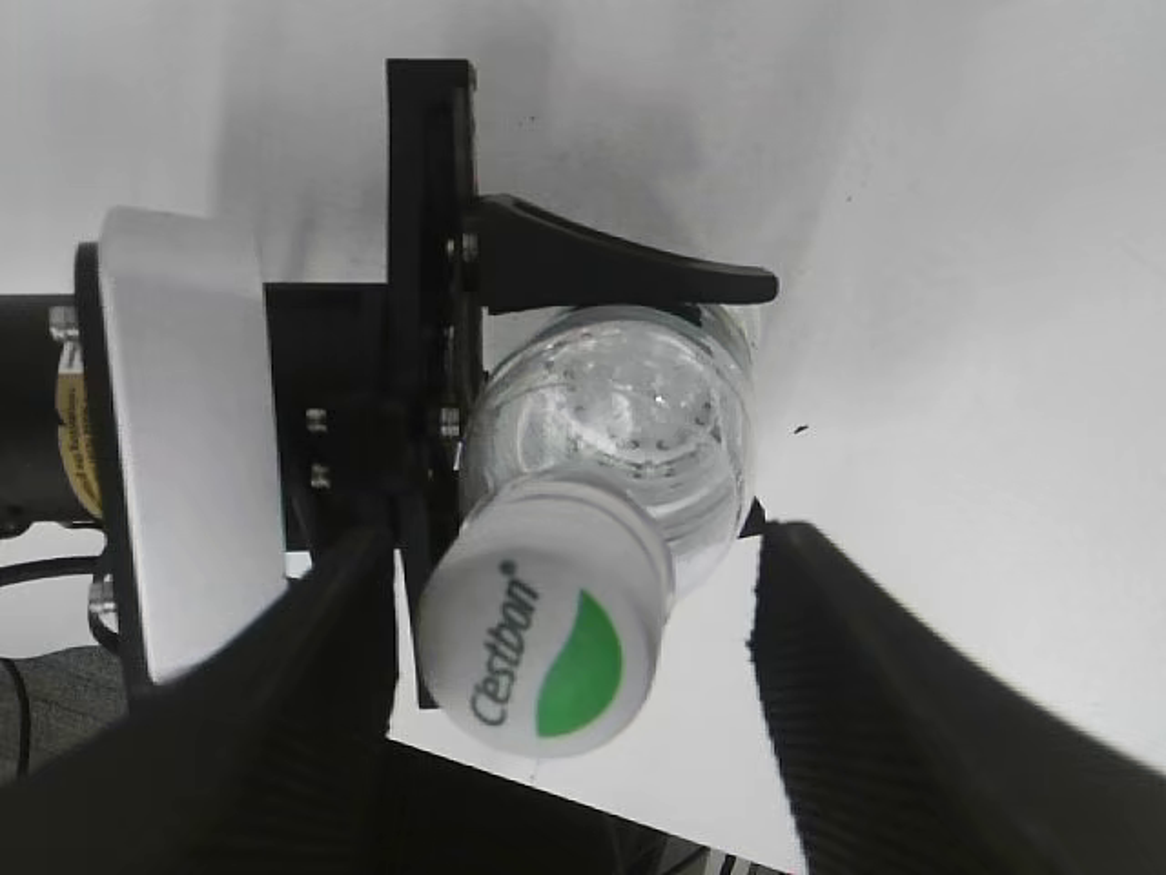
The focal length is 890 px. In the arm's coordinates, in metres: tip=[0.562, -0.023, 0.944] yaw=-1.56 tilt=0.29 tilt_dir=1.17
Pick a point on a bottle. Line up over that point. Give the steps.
Bottle: at (609, 447)
Going straight down, the gripper lands at: (579, 591)
Offset right in the image ≈ -0.005 m, ignoring height (the point only appears right of the landing spot because of the viewpoint)
Offset up in the image ≈ 0.005 m
Image right, in the arm's axes = (cos(yaw), sin(yaw)) = (cos(-1.56), sin(-1.56)) = (0.011, -1.000)
Image up, in the arm's axes = (-sin(yaw), cos(yaw)) = (1.000, 0.011)
Move = offset right × image right + offset up × image up = -0.005 × (0.011, -1.000) + 0.005 × (1.000, 0.011) = (0.005, 0.005) m
New position = tip + move = (0.562, -0.023) + (0.005, 0.005) = (0.567, -0.018) m
Length of the move = √(0.005² + 0.005²) = 0.007 m
Lined up to begin with (within 0.02 m)? 0.007 < 0.02, so yes
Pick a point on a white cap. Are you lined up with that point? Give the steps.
White cap: at (543, 602)
Going straight down, the gripper lands at: (579, 591)
Offset right in the image ≈ -0.002 m
Offset up in the image ≈ 0.004 m
Image right, in the arm's axes = (cos(yaw), sin(yaw)) = (cos(-1.56), sin(-1.56)) = (0.011, -1.000)
Image up, in the arm's axes = (-sin(yaw), cos(yaw)) = (1.000, 0.011)
Move = offset right × image right + offset up × image up = -0.002 × (0.011, -1.000) + 0.004 × (1.000, 0.011) = (0.004, 0.002) m
New position = tip + move = (0.562, -0.023) + (0.004, 0.002) = (0.566, -0.021) m
Length of the move = √(0.004² + 0.002²) = 0.004 m
Lined up (within 0.02 m)? 0.004 < 0.02, so yes
